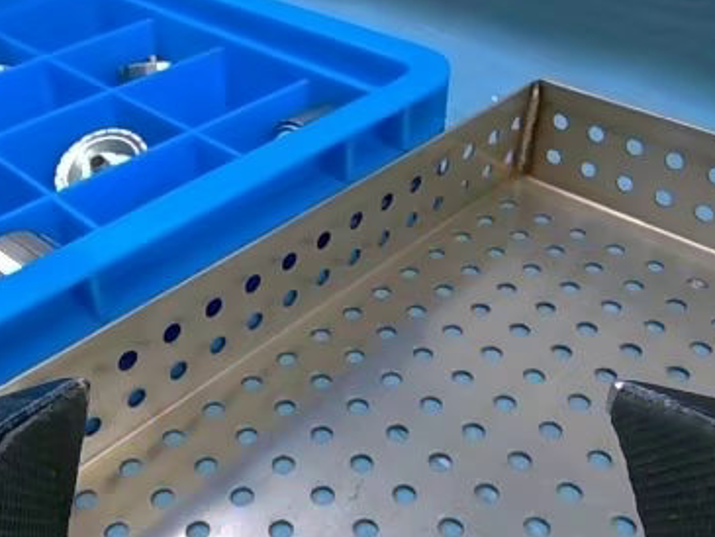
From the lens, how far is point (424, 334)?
0.798 feet

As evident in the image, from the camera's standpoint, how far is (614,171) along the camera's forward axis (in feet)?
0.966

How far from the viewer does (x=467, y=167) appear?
0.285 meters

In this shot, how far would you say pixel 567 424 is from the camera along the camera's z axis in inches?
8.48

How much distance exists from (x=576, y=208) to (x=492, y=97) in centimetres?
9.0

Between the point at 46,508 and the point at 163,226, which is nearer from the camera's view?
the point at 46,508

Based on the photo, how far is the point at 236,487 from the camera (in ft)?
0.634

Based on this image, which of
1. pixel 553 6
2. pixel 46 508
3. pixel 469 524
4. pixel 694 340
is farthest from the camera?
pixel 553 6

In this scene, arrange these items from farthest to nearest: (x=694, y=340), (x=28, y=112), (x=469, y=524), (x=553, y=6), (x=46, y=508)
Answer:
(x=553, y=6) > (x=28, y=112) > (x=694, y=340) > (x=469, y=524) > (x=46, y=508)

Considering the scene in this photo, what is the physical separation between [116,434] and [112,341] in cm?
3.2

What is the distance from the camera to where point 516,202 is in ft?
0.994

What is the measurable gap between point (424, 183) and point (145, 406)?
0.121m

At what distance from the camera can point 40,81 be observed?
0.317 m

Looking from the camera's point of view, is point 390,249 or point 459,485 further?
point 390,249

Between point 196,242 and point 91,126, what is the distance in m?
0.110

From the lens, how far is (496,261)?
27.4 cm

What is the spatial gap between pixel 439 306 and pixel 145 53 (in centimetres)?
19.6

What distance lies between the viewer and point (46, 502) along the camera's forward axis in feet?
0.261

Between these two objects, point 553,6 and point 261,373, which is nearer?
point 261,373

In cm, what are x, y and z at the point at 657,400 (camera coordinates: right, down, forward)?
(3.5, 1.6, 9.4)

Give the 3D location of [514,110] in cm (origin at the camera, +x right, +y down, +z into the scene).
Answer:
(5.6, -5.6, 29.3)

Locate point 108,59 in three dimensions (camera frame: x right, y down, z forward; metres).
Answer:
(-0.111, -0.093, 0.340)

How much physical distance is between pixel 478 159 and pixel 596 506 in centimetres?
13.8
